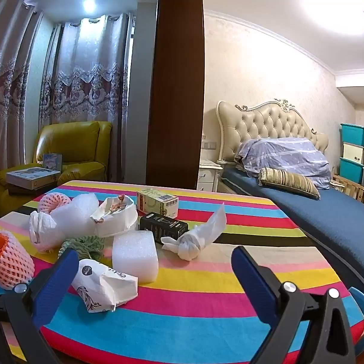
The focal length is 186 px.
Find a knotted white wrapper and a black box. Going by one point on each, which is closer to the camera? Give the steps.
Knotted white wrapper: at (192, 242), depth ≈ 27.9 cm
Black box: at (163, 226), depth ≈ 32.4 cm
Compare the depths: 27.9 < 32.4
Closer: knotted white wrapper
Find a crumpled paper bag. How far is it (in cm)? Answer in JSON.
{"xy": [105, 284], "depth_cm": 18.7}
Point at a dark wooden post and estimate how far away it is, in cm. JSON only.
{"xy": [177, 105], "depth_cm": 82.9}
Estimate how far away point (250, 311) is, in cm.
18.6
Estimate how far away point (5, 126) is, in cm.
118.1
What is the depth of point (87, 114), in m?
1.827
